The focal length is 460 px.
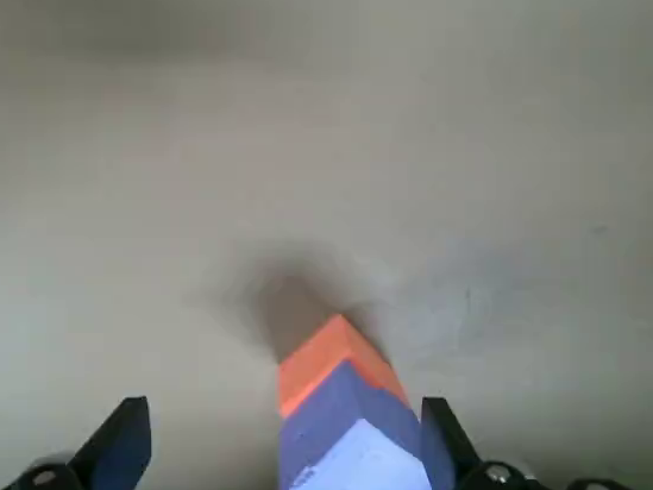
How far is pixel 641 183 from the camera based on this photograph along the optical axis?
329 mm

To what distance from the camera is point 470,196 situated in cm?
32.1

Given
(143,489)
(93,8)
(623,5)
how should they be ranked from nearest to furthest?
1. (93,8)
2. (623,5)
3. (143,489)

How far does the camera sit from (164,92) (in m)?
0.29

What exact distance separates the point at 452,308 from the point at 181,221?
0.20 m

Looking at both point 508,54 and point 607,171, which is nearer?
point 508,54

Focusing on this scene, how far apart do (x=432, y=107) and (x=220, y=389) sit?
0.815 feet

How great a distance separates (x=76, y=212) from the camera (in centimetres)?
29.8

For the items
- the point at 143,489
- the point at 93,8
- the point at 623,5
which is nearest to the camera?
the point at 93,8

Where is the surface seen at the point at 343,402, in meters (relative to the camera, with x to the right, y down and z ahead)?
(0.008, 0.078, 0.227)

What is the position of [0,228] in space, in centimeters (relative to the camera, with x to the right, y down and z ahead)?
(-21.6, -1.1, 29.6)

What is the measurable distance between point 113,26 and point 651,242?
396 millimetres

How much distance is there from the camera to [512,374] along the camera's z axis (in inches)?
14.05

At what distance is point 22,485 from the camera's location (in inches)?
3.68

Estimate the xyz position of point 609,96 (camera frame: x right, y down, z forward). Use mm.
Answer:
(191, -100, 312)

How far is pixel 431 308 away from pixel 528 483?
0.806 ft

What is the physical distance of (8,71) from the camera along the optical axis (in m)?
0.28

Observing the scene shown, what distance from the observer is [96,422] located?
335mm

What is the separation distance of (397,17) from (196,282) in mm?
218

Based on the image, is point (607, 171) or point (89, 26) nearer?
point (89, 26)

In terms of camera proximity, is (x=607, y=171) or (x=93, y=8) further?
(x=607, y=171)

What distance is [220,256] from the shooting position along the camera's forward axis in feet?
1.03

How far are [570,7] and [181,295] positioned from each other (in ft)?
1.05
